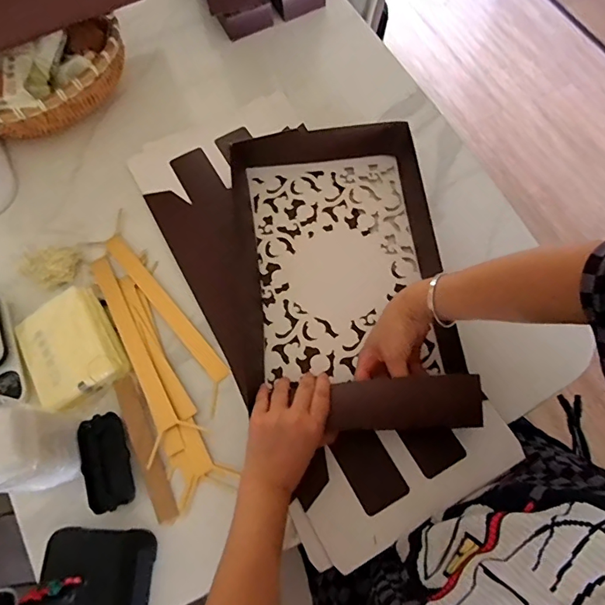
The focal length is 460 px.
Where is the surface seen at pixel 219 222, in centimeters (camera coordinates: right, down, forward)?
(-12.3, -11.9, 67.5)

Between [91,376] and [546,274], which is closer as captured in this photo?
[546,274]

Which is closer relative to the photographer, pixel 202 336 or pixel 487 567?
pixel 487 567

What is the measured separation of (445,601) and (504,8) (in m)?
2.130

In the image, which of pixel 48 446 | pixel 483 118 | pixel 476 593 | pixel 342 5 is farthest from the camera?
pixel 483 118

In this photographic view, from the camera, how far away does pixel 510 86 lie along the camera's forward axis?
5.436 ft

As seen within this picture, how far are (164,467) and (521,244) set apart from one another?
1.802 ft

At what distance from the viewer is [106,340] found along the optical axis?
59.9cm

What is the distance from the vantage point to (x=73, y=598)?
49.3 cm

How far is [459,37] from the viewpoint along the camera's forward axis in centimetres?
178.8

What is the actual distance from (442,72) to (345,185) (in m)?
1.306

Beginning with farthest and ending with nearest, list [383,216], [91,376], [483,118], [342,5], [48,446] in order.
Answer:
1. [483,118]
2. [342,5]
3. [383,216]
4. [91,376]
5. [48,446]

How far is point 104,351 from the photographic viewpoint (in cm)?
59.1

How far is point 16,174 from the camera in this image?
2.458 feet

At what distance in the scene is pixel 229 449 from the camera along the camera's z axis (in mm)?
557

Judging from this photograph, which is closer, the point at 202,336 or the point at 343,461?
the point at 343,461

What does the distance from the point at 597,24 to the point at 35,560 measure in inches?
90.19

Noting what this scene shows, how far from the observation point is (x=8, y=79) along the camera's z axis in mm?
649

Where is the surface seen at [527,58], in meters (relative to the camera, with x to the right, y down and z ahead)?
(0.834, -0.906, 1.699)

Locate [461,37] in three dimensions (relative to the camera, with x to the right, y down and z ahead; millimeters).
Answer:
(622, -1036, 1789)

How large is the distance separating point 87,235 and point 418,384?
522 mm

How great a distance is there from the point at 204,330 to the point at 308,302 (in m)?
0.145

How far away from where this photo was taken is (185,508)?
534 mm
